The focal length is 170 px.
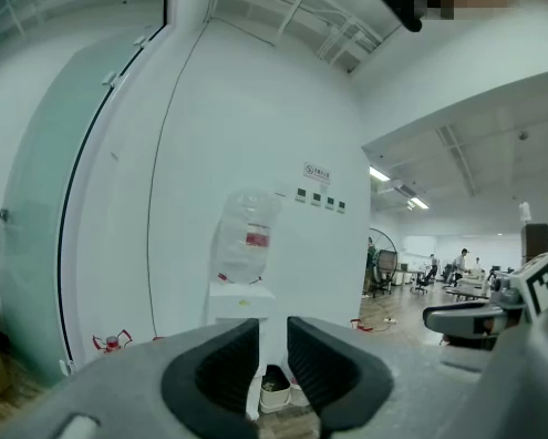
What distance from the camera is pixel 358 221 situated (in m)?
1.41

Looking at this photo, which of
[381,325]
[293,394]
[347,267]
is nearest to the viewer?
[293,394]

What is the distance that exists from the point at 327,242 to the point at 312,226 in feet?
0.59

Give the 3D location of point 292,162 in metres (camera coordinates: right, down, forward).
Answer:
(0.134, -0.412, 1.180)

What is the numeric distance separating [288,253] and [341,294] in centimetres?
63.3

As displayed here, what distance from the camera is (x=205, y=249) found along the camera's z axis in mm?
875

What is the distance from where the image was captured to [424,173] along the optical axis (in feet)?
11.15

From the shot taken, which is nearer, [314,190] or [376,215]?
[314,190]

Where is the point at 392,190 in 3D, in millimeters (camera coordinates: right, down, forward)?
(3038, -819, 3783)

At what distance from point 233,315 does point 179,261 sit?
422 millimetres

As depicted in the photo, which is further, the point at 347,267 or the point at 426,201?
the point at 426,201

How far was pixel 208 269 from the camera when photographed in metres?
0.87

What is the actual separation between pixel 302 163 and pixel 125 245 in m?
1.24

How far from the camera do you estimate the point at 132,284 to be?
2.252 ft

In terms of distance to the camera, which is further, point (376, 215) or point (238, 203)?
point (376, 215)

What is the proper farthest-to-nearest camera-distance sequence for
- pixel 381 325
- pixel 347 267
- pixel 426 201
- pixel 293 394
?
pixel 426 201
pixel 381 325
pixel 347 267
pixel 293 394

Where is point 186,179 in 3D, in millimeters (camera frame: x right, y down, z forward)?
(-487, -234, 875)

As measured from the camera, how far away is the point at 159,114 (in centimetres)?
83.4

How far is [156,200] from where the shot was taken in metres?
0.80

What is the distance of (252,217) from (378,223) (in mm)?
5270

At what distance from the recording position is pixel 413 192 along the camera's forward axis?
147.52 inches

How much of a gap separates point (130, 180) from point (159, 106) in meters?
0.50

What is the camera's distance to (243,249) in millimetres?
725
